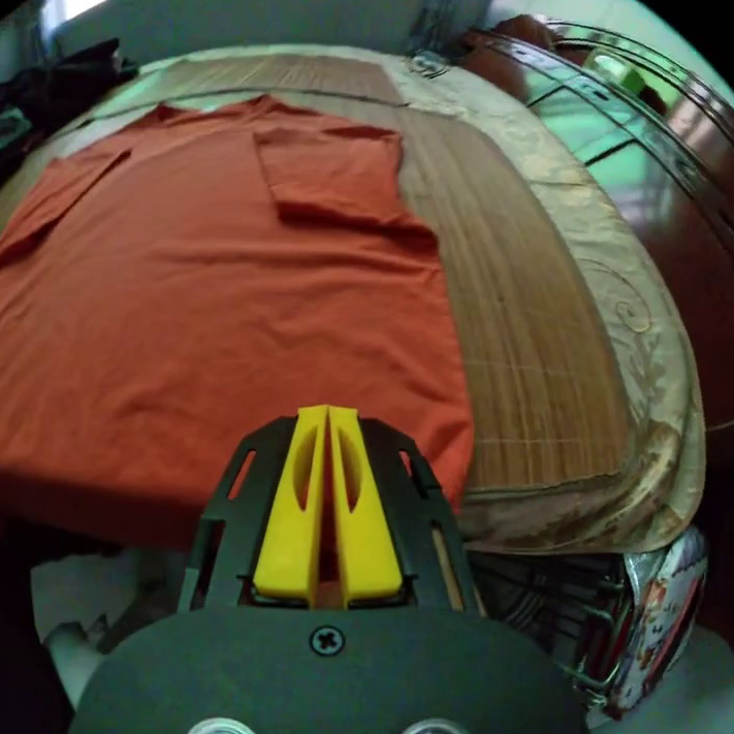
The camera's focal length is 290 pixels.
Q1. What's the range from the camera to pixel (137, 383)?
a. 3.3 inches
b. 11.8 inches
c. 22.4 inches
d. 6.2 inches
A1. d

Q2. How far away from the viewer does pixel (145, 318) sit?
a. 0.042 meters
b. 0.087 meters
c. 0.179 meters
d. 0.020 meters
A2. c

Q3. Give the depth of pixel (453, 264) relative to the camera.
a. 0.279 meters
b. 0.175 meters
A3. a

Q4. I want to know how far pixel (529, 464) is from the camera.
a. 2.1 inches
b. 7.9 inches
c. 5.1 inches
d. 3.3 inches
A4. b

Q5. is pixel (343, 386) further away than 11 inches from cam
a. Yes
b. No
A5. b

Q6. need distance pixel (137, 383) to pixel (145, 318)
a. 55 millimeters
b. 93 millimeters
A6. a

